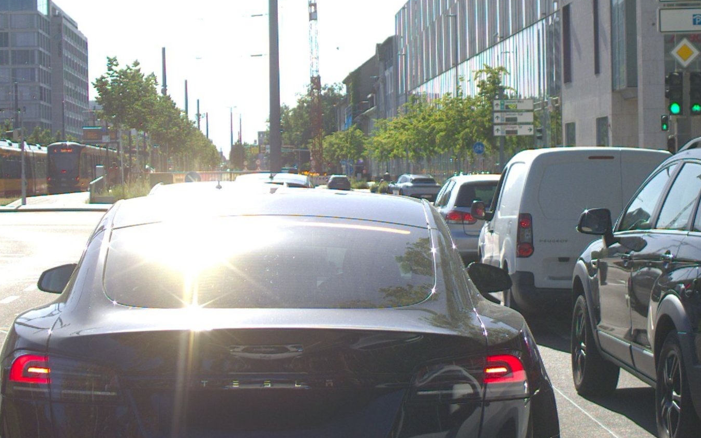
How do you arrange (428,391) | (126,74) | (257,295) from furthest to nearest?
(126,74)
(257,295)
(428,391)

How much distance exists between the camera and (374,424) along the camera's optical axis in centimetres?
534

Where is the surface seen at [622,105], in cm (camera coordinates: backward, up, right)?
(-7490, 475, 1141)

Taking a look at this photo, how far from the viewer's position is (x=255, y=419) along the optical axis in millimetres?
5432

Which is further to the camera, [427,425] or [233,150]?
[233,150]

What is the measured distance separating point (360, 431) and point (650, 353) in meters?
5.27

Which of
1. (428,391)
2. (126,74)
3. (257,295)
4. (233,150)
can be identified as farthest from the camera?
(126,74)

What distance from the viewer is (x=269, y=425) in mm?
5354

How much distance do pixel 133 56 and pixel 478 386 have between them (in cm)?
6971

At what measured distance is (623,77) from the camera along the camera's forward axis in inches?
2927

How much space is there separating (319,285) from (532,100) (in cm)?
7178

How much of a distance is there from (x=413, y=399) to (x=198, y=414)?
65 centimetres

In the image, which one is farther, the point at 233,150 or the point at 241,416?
the point at 233,150

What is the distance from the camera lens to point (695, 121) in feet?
203

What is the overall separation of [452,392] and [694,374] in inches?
149

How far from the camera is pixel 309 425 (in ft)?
17.5

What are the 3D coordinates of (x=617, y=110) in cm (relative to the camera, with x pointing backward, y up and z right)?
(-7570, 456, 1135)

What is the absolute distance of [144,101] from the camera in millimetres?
74057

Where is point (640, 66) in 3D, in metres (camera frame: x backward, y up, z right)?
(-70.83, 6.04, 11.52)

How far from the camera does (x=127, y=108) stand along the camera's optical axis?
73421 millimetres

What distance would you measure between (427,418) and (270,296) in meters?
2.91

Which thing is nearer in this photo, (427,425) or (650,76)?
(427,425)

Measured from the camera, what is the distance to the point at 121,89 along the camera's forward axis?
7339cm
